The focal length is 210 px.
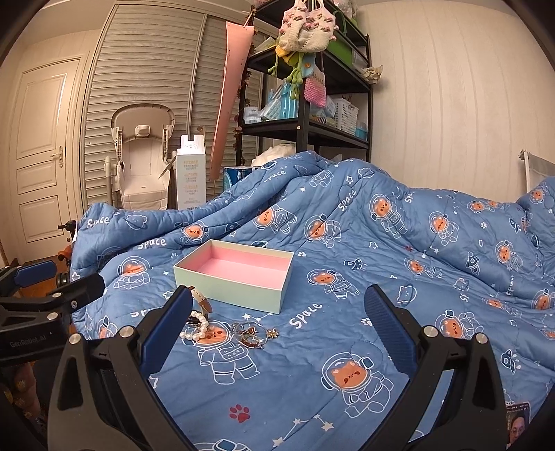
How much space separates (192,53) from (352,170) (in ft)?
5.66

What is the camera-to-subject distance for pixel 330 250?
0.55 meters

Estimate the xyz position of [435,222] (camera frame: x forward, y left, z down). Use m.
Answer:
(0.486, -0.452, -0.006)

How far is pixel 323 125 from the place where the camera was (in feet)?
3.07

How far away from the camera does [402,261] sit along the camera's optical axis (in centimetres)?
49.1

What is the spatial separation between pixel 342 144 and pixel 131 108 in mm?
1489

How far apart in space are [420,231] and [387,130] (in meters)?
1.09

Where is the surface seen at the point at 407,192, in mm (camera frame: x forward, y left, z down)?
(602, -428, -103)

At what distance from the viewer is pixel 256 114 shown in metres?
1.07

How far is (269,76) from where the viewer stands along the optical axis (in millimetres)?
1914

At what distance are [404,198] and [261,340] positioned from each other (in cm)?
57.3

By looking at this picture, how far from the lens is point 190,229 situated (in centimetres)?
53.6

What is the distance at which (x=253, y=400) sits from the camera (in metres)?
0.17

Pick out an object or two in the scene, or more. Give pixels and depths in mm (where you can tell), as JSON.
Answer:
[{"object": "quilt", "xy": [381, 243], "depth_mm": 548}, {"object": "white pearl bracelet", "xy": [195, 328]}, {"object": "tan strap", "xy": [201, 298], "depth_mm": 286}]

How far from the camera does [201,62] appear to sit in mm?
1363

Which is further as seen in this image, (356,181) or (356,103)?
(356,103)

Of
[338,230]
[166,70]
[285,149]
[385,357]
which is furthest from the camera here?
[166,70]

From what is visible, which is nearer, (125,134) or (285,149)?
(285,149)
